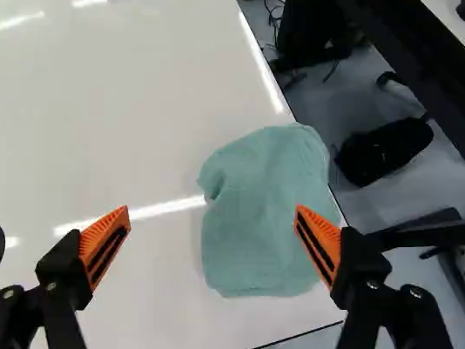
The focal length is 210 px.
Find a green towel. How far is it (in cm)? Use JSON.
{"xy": [258, 210], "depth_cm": 21.1}
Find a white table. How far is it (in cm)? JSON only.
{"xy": [97, 122], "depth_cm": 34.7}
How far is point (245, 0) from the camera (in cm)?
163.8
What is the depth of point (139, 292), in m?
0.25
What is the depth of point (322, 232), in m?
0.14
